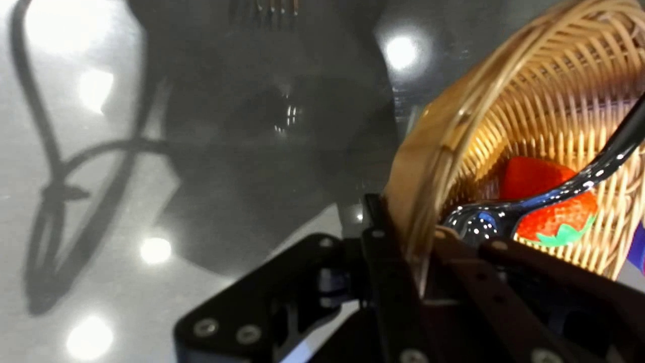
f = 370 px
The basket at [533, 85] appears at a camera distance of 17.8 cm.
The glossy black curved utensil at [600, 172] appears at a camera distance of 16.4 cm.
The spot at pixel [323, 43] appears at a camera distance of 21.6 cm.
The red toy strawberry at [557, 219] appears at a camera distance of 18.4 cm.
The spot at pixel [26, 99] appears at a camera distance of 17.3 cm.
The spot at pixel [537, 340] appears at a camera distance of 7.3 cm.
